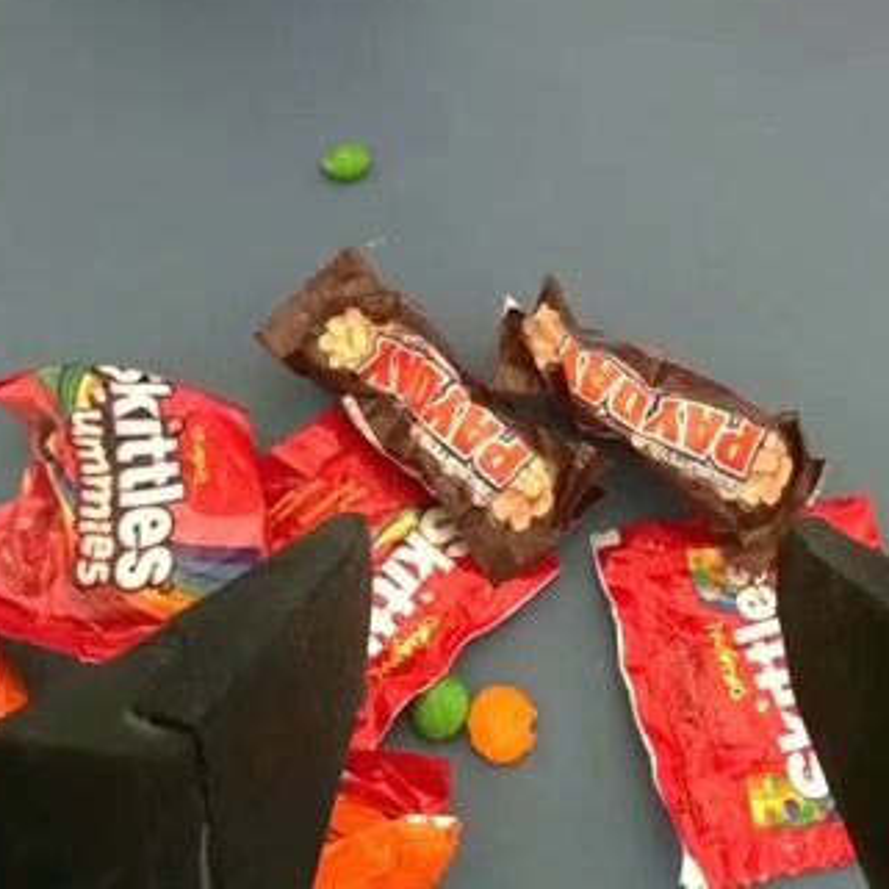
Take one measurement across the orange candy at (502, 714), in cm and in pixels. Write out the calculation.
Physical size ~ 1.6 cm
Edge pixels: (502, 685), (502, 762)
Size in the image = 762 - 685 = 77 px
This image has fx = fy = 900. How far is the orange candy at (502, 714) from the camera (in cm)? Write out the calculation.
Distance = focal length * physical size / size in the image = 900 * 1.6 / 77 = 18.7 cm
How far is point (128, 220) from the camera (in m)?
0.28
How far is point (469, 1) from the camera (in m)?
0.34
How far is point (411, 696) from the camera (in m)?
0.20
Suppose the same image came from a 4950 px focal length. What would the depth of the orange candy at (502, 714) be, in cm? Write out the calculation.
Distance = focal length * physical size / size in the image = 4950 * 1.6 / 77 = 102.9 cm
